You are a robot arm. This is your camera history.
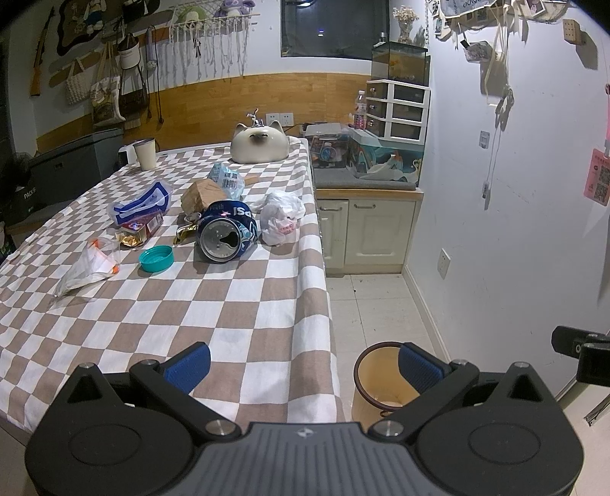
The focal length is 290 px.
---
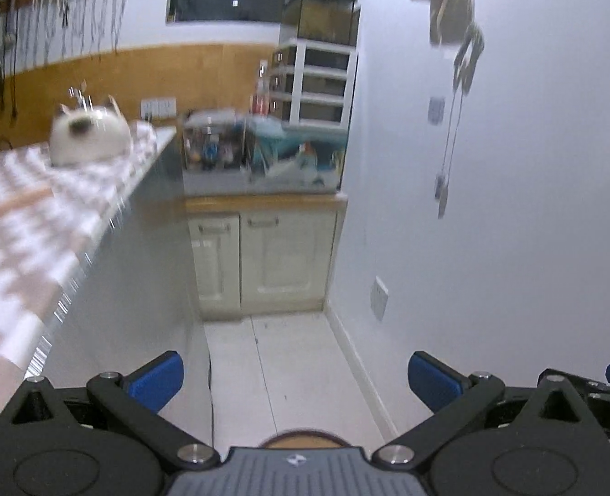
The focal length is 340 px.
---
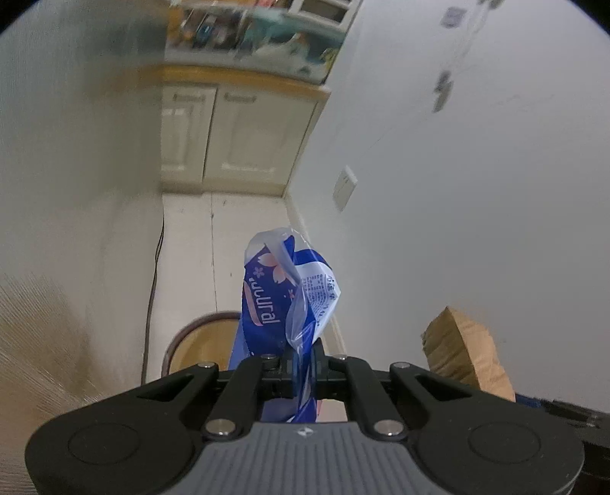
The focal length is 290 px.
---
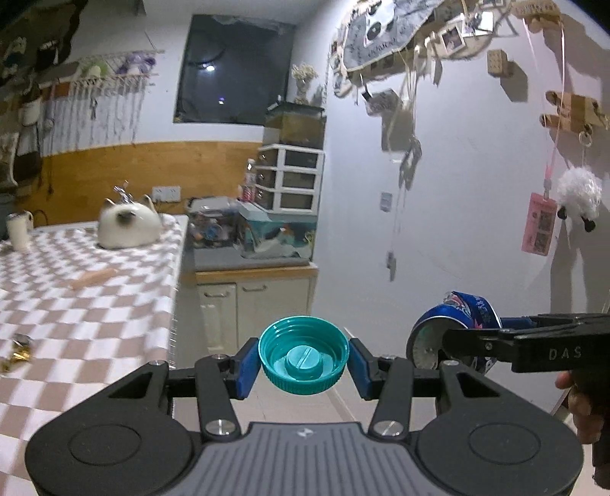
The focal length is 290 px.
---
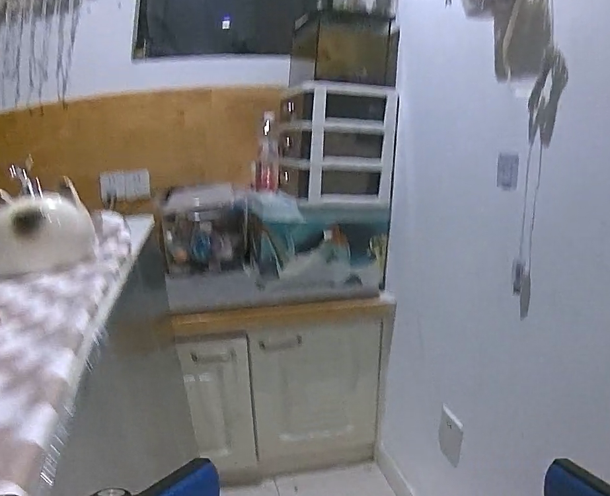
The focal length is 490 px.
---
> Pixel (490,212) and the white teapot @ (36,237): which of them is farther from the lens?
pixel (490,212)
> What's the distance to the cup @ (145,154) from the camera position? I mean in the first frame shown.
roughly 30.8 inches
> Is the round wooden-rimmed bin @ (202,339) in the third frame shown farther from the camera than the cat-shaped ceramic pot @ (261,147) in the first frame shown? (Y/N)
N
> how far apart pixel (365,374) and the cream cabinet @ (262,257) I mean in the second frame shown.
roughly 21.2 inches
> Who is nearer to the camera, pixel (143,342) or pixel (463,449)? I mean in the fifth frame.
pixel (143,342)
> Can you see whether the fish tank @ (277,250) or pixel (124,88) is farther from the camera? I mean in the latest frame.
pixel (124,88)
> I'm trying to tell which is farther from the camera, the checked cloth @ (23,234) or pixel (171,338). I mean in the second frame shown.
pixel (171,338)
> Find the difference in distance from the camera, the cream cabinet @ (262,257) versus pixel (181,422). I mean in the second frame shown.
roughly 27.2 inches
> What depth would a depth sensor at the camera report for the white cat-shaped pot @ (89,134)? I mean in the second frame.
roughly 19.8 inches
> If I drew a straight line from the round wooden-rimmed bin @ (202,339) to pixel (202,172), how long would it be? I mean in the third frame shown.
roughly 28.7 inches
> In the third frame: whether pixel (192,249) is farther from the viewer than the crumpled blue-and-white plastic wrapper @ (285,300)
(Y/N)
Y
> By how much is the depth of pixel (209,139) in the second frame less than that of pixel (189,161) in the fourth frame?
9.8 inches
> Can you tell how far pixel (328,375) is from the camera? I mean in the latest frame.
roughly 48.4 inches
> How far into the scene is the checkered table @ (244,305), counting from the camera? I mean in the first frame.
roughly 11.4 inches
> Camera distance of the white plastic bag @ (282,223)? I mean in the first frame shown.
roughly 14.4 inches
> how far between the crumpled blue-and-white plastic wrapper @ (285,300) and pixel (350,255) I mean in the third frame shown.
roughly 24.3 inches
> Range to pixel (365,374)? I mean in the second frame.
roughly 40.7 inches
